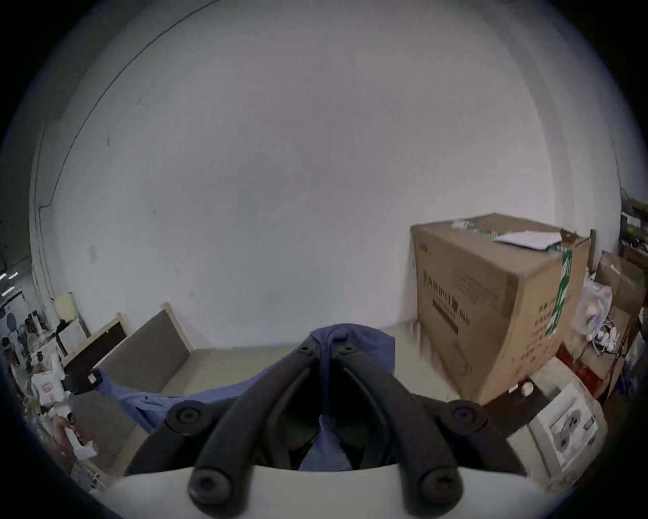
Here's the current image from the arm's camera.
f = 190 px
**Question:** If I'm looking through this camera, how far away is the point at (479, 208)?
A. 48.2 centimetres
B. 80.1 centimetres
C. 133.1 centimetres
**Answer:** B

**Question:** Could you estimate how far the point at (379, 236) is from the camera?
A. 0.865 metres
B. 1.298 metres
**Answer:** A

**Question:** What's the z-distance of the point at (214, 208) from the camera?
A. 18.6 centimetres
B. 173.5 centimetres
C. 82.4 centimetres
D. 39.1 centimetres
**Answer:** C

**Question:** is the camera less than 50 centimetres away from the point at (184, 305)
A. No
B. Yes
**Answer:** A

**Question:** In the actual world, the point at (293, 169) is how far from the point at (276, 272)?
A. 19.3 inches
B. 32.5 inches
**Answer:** A

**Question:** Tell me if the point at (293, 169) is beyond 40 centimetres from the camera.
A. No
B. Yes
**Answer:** B

